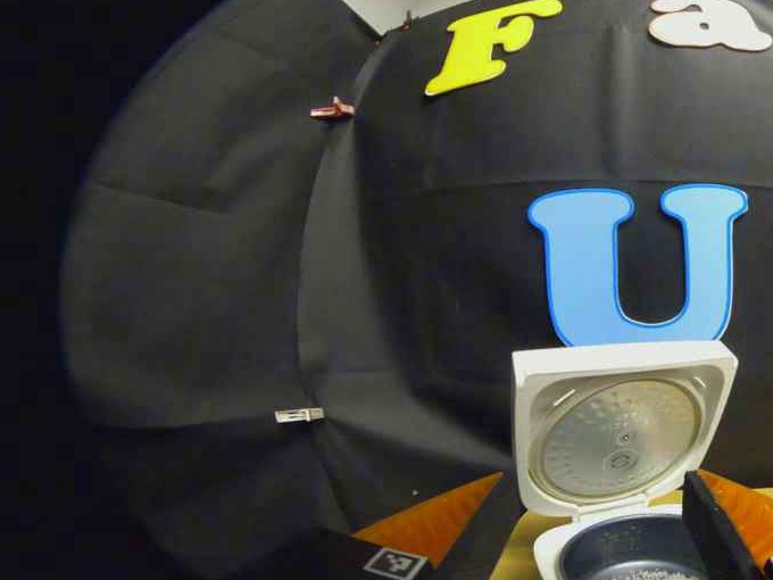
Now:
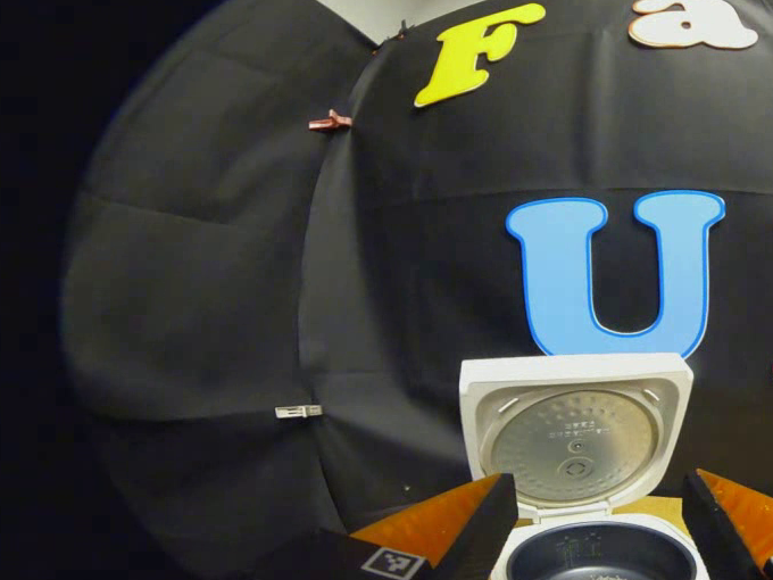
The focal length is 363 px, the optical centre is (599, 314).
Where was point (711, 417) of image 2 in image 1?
[739, 406]
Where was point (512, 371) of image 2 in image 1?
[567, 361]
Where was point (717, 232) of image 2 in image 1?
[740, 225]
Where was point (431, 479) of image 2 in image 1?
[438, 481]
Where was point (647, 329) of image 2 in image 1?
[673, 319]
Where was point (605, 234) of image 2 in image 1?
[631, 226]
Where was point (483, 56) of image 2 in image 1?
[499, 46]
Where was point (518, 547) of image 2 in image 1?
[567, 543]
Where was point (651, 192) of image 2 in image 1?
[677, 185]
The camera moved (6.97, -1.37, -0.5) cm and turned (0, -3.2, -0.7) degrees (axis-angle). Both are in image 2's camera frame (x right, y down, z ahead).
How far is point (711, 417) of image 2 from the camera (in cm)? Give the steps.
Match in image 1: (739, 406)
Lens distortion: too large to triangulate
Depth by eye ~ 56.2 cm
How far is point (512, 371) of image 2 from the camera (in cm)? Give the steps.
Match in image 1: (567, 361)
Lens distortion: too large to triangulate
Depth by eye ~ 31.2 cm
